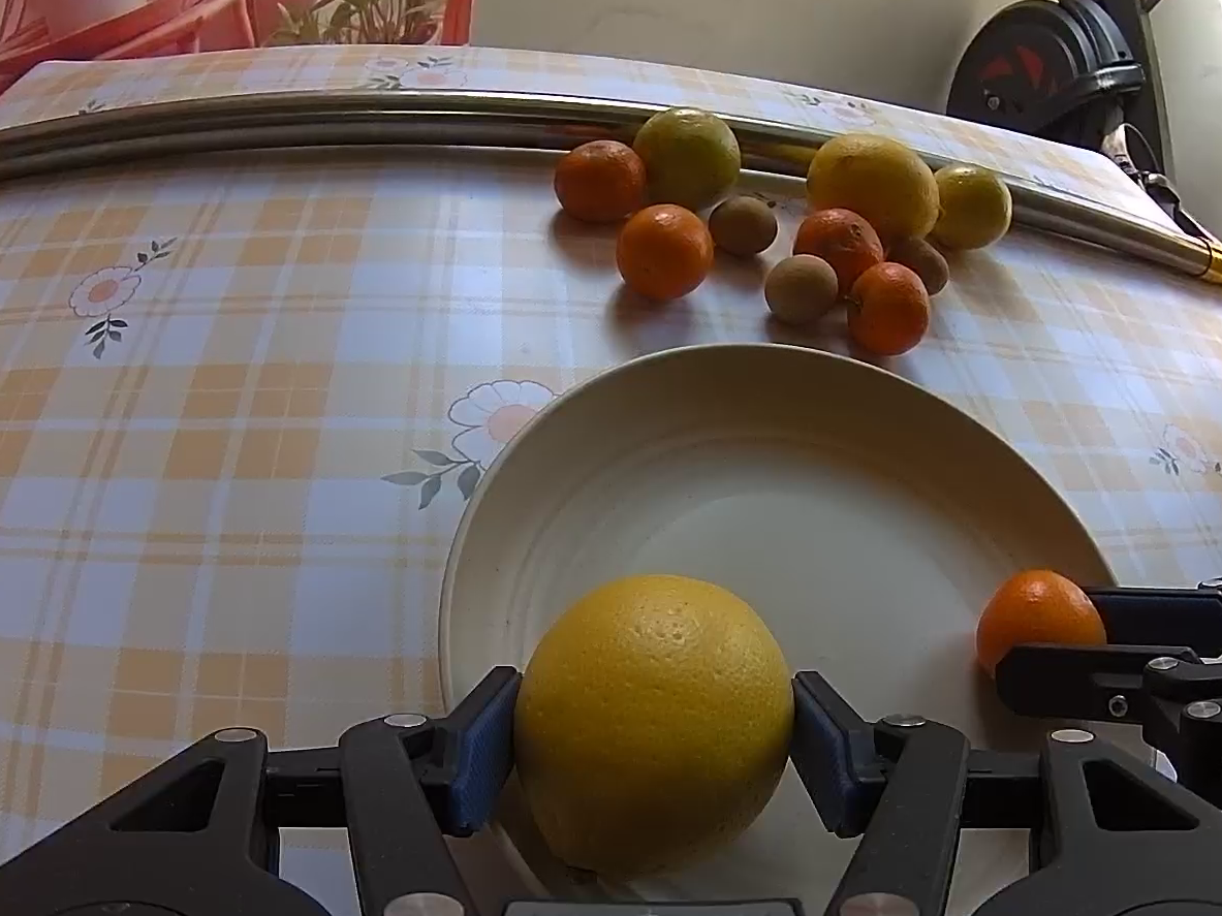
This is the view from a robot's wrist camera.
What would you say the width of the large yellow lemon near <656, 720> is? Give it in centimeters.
~4.7 cm
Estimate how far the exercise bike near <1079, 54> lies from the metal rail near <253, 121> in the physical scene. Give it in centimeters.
~124.4 cm
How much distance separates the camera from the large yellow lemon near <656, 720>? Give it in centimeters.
~11.4 cm
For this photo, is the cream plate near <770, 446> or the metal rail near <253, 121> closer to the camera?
The cream plate
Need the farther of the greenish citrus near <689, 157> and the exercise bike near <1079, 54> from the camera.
The exercise bike
